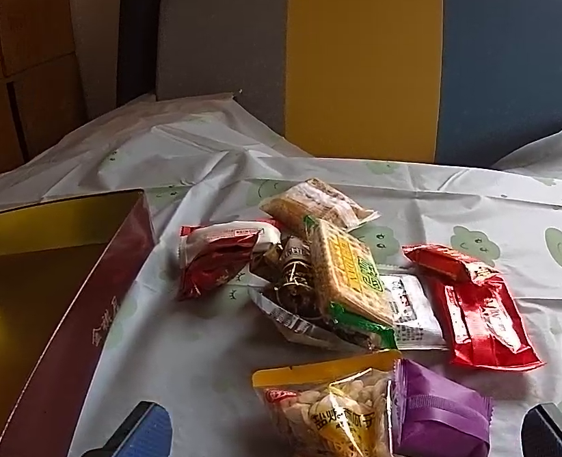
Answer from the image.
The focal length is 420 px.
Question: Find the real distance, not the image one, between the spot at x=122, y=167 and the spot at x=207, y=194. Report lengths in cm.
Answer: 18 centimeters

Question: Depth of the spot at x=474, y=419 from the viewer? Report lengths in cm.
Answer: 17 centimeters

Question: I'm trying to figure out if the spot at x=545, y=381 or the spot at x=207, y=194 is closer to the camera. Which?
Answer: the spot at x=545, y=381

